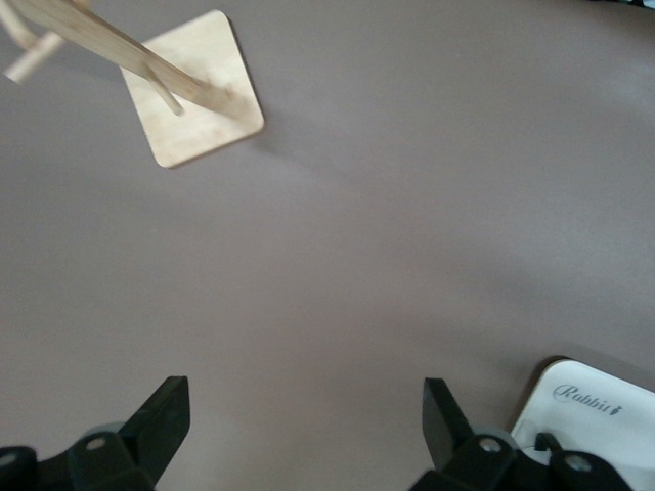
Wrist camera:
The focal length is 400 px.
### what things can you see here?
wooden peg stand, white box marked rabbit, black gripper fingers

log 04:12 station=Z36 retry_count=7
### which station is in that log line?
the station is Z36.

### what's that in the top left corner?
a wooden stand with pegs

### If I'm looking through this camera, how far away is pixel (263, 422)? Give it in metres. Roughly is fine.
0.58 m.

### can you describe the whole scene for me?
a plain grey surface is seen from above, mostly empty in the middle. a light wooden stand with pegs and a square base is at the upper left, and a white object with rabbit written on it is at the lower right. two black gripper fingers poke in from the bottom edge.

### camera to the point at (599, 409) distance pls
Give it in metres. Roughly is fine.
It's about 0.53 m away.

